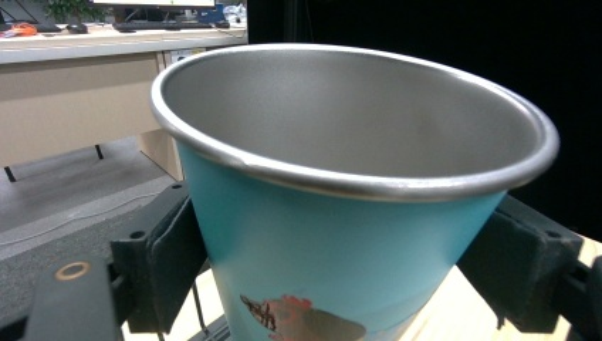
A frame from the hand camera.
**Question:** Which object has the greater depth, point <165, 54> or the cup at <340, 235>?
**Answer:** Point <165, 54>.

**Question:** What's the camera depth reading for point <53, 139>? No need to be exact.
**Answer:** 1.22 meters.

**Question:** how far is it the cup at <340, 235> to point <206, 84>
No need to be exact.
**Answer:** 0.06 meters.

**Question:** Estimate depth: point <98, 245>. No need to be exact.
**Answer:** 1.26 meters.

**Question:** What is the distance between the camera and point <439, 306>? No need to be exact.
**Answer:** 0.30 meters.

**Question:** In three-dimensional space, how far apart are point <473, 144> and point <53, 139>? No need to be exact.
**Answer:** 1.54 meters.

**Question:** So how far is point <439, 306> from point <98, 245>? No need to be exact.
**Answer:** 1.37 meters.

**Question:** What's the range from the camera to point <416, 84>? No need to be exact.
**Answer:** 0.10 meters.

